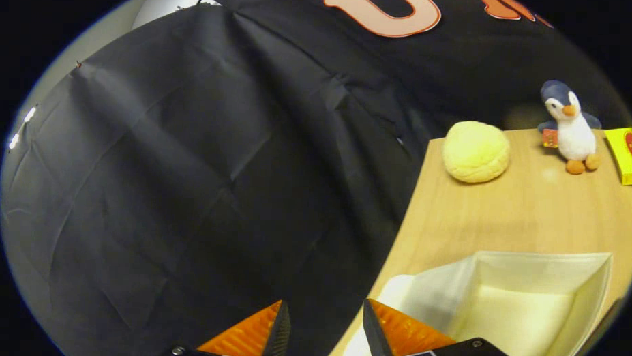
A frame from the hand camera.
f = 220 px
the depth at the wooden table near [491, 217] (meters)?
0.337m
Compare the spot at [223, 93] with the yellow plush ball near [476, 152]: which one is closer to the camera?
The yellow plush ball near [476, 152]
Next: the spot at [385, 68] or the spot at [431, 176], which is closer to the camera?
The spot at [431, 176]
